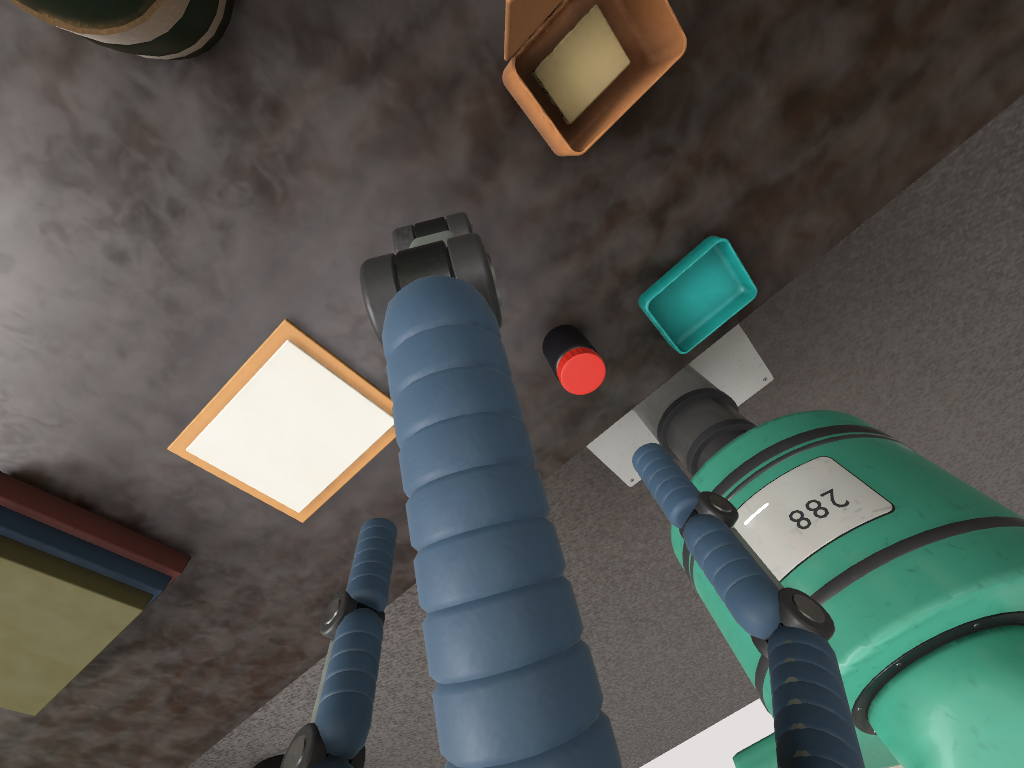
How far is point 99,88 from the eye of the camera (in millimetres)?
347

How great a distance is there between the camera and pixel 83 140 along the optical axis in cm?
36.0

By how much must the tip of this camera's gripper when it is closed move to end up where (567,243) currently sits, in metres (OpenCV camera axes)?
(0.066, -0.168, 0.283)

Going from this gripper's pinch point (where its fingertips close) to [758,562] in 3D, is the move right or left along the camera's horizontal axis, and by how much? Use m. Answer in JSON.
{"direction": "right", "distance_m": 0.087}

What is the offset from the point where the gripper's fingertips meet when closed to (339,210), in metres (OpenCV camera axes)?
(-0.159, -0.185, 0.237)

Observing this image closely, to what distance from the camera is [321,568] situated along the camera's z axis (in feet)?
2.022

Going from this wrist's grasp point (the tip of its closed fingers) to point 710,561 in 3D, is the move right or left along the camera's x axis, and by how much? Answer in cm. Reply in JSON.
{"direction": "right", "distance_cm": 7.1}

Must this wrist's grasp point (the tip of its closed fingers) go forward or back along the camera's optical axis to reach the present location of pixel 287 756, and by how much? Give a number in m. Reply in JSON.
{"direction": "back", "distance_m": 0.057}

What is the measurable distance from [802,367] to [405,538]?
4.985 ft

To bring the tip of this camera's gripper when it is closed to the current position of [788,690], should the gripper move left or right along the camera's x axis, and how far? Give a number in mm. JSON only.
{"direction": "right", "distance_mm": 72}

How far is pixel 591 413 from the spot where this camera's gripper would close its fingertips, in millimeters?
404

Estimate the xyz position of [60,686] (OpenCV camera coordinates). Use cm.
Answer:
(-57.6, 38.6, 54.6)

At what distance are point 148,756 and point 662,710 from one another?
264.6 cm

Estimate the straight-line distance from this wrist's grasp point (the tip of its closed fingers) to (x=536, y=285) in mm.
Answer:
327

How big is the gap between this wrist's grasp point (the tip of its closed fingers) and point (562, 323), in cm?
34.2

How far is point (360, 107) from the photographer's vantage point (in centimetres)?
37.8

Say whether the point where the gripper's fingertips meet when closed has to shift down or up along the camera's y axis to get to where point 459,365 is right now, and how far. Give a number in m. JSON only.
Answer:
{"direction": "up", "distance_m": 0.020}

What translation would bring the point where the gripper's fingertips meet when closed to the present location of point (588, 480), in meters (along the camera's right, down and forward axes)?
(0.295, 0.346, 1.439)

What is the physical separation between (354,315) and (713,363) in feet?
2.993

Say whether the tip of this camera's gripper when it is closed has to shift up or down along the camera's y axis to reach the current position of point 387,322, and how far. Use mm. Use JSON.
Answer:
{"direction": "up", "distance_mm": 25}
